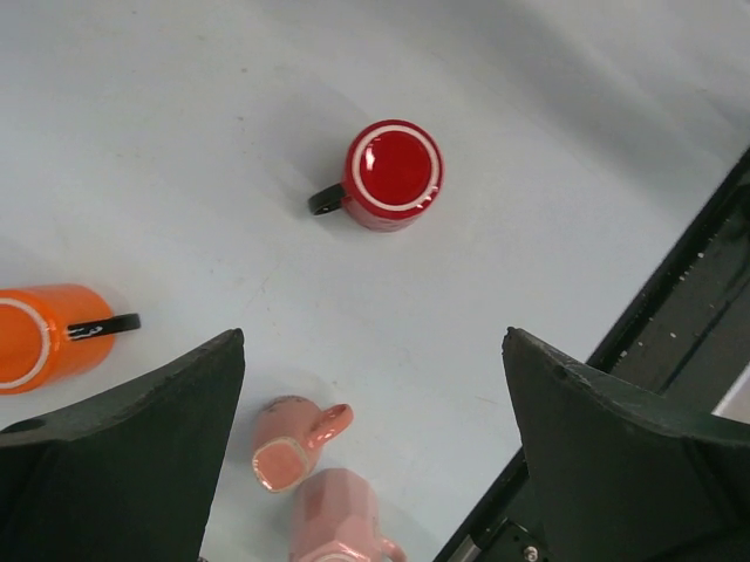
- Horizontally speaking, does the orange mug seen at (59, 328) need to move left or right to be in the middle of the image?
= right
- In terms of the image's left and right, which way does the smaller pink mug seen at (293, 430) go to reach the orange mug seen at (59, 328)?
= left
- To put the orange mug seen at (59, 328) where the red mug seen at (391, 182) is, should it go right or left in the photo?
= right
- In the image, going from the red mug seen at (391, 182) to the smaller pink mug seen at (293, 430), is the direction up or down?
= down
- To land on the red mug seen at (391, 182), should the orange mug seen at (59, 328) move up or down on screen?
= up
